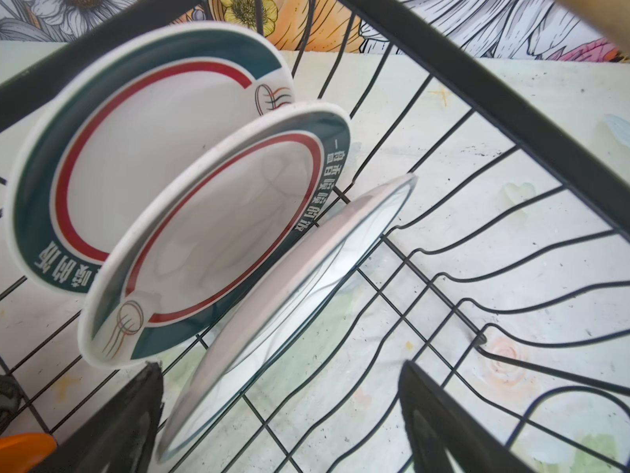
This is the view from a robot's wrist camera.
the spot at (10, 53) depth from viewpoint (centimetres) ... 25.6
deeper of the spot at (150, 302) and the spot at (320, 420) ... spot at (320, 420)
3D distance between the spot at (150, 302) and the spot at (309, 117) (centimetres) ... 11.5
measured distance the spot at (10, 53) to the spot at (320, 420) (centimetres) ... 49.0
